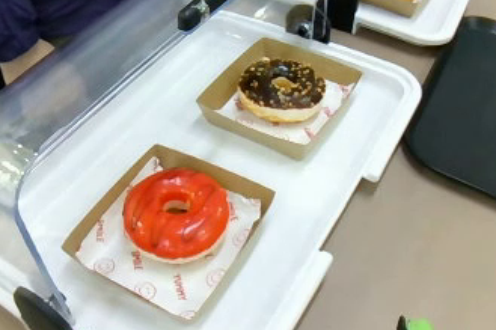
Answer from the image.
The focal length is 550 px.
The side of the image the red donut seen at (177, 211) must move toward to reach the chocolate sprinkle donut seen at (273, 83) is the right.
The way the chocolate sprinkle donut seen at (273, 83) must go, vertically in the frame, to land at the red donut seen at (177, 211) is down.
